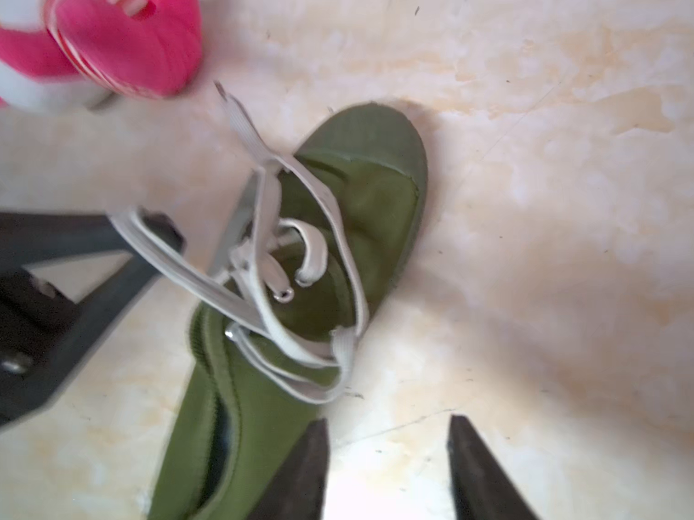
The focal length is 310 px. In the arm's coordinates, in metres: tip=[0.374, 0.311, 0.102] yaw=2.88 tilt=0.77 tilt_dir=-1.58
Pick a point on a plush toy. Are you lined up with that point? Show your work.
Plush toy: pixel (54, 53)
Going straight down, the gripper lands at: (420, 408)
Offset right in the image ≈ -0.257 m
Offset up in the image ≈ 0.227 m
Image right, in the arm's axes = (cos(yaw), sin(yaw)) = (cos(2.88), sin(2.88)) = (-0.966, 0.259)
Image up, in the arm's axes = (-sin(yaw), cos(yaw)) = (-0.259, -0.966)
Move = offset right · image right + offset up · image up = -0.257 · (-0.966, 0.259) + 0.227 · (-0.259, -0.966) = (0.189, -0.286) m
Target = tip + move = (0.374, 0.311) + (0.189, -0.286) = (0.563, 0.025) m
Distance to move = √(0.189² + (-0.286)²) = 0.343 m
Lined up (within 0.02 m)? 0.343 ≥ 0.02, so no
